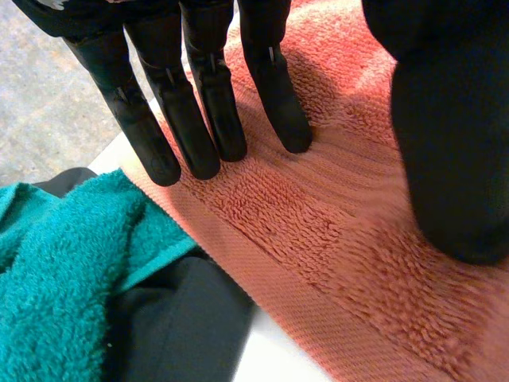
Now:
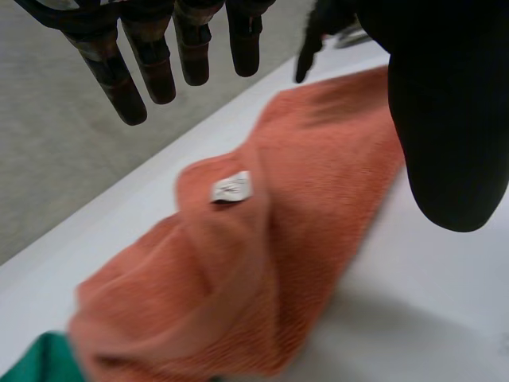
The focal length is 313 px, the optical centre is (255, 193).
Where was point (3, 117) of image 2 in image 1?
out of view
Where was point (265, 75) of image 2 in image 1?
out of view
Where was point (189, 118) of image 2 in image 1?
out of view
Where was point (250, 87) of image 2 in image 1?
out of view
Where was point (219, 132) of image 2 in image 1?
out of view
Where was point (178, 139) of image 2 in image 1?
out of view
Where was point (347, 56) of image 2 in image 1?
out of view
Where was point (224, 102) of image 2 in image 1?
out of view
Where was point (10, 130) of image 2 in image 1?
out of view
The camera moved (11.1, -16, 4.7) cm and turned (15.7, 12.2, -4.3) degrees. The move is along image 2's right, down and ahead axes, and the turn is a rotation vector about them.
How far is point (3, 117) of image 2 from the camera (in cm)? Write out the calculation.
In image 1: out of view, so can't triangulate
Estimated depth ≈ 53.0 cm
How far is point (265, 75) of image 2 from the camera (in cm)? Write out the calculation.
In image 1: out of view, so can't triangulate
Estimated depth ≈ 84.3 cm
